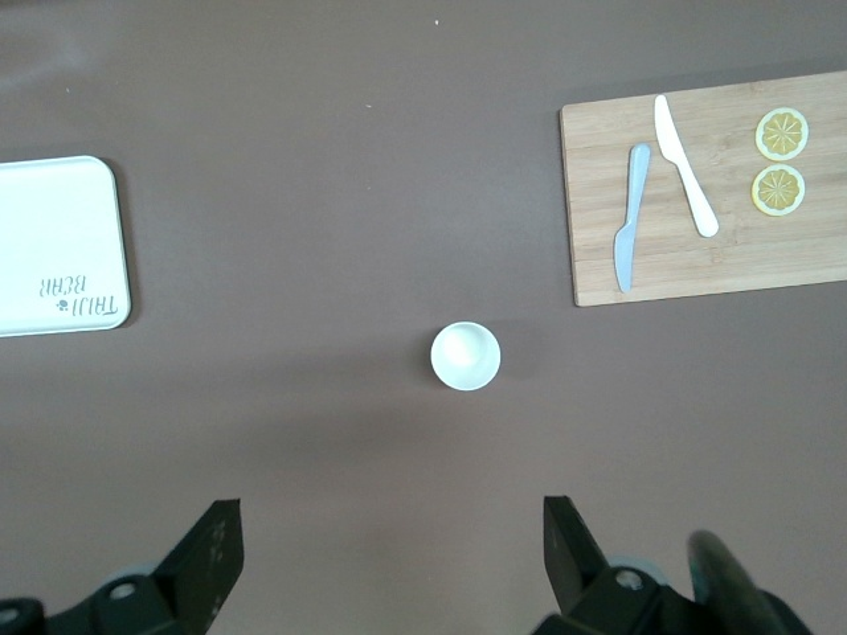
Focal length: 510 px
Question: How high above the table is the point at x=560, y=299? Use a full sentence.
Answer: Measured up from the table, the point at x=560, y=299 is at 0.0 centimetres.

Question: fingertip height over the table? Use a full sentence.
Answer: The tool tip's height over the table is 48.0 centimetres.

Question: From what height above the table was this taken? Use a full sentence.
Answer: The lens's height over the table is 63.7 centimetres.

